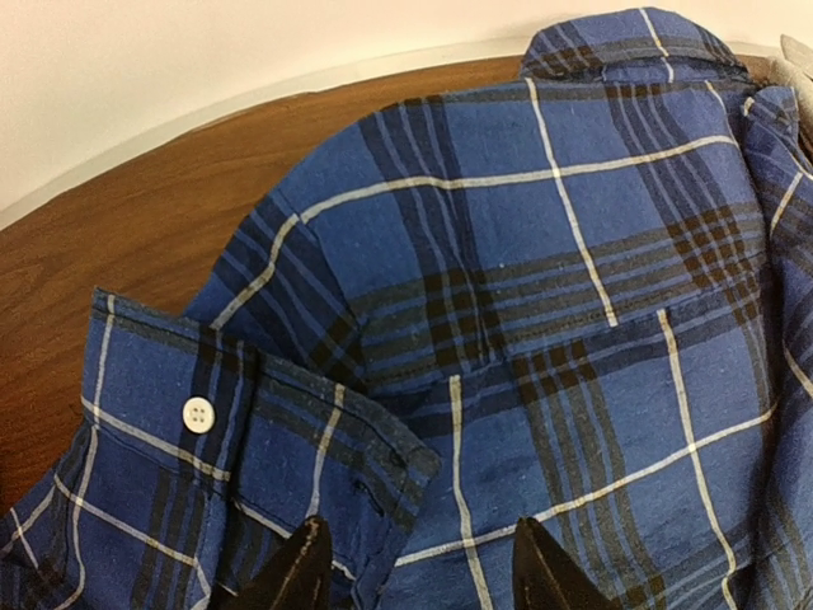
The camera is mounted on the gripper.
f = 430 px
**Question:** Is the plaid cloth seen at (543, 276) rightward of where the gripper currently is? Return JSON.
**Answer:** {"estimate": true}

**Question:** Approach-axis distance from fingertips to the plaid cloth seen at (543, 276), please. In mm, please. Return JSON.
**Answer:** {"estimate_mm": 95}

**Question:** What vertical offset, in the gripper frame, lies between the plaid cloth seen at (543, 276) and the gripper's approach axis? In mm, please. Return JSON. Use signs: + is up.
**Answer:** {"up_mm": 34}

